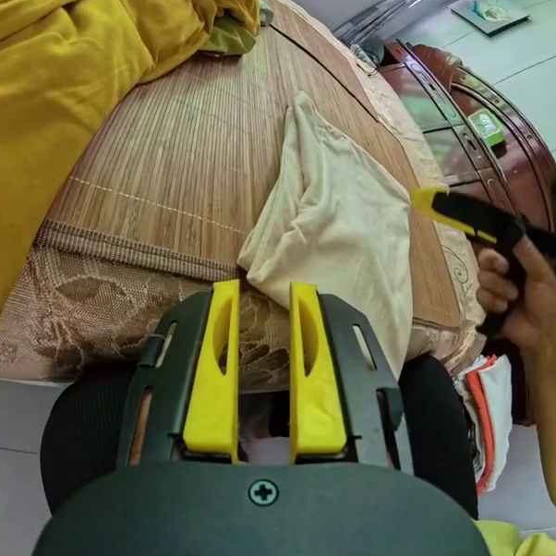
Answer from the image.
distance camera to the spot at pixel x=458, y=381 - 94.2 centimetres
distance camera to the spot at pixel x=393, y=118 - 146.2 centimetres
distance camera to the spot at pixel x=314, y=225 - 34.5 centimetres
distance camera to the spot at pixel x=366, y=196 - 53.2 centimetres
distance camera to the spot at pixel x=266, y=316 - 30.8 centimetres
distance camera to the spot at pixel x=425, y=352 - 68.7 centimetres
